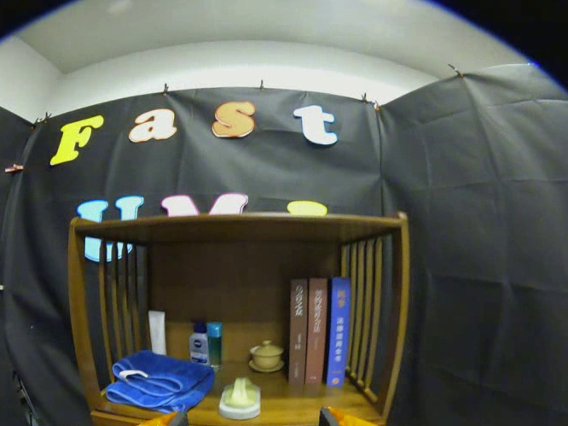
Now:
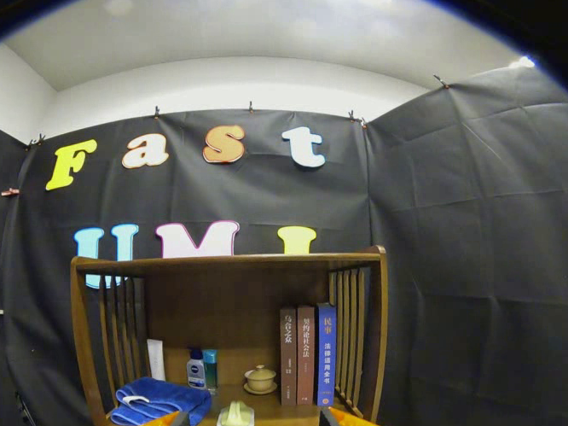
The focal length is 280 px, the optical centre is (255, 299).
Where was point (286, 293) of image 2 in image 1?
[297, 265]
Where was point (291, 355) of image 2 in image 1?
[301, 329]
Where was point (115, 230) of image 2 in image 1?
[119, 203]
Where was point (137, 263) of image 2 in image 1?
[140, 222]
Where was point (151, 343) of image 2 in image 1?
[152, 315]
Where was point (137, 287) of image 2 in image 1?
[140, 256]
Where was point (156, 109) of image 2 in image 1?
[165, 87]
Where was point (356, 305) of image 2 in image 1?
[371, 278]
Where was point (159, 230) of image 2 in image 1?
[165, 202]
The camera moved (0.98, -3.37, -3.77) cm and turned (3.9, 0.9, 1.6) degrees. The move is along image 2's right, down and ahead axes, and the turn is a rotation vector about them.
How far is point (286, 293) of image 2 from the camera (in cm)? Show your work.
In image 1: (297, 265)
Lens distortion: too large to triangulate
Depth ≈ 77.5 cm
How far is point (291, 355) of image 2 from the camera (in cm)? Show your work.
In image 1: (301, 329)
Lens distortion: too large to triangulate
Depth ≈ 61.8 cm
